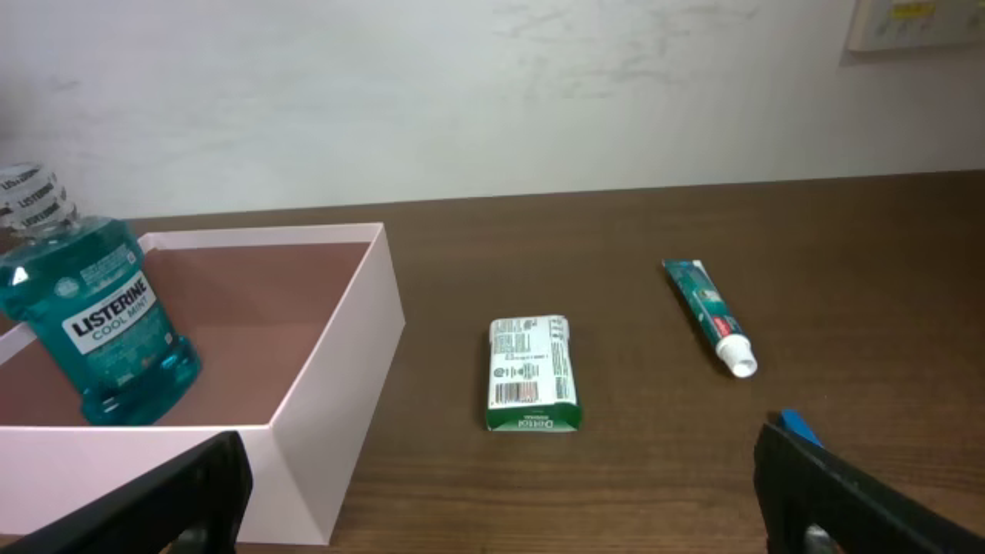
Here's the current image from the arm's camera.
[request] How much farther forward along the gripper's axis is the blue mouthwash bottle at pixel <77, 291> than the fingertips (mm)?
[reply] 186 millimeters
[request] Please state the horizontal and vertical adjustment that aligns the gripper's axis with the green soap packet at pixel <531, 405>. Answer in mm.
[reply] 24 millimeters to the right / 119 millimeters down
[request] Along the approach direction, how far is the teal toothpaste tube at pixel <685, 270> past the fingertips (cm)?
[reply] 31.3 centimeters
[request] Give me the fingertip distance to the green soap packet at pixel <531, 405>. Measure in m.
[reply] 0.202 meters
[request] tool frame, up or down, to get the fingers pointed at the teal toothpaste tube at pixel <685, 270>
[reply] down
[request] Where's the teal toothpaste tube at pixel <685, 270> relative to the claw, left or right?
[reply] right
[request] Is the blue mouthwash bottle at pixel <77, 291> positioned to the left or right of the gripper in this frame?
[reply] left
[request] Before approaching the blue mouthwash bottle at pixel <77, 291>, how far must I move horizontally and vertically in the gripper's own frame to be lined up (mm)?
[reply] 242 millimeters to the left / 58 millimeters down
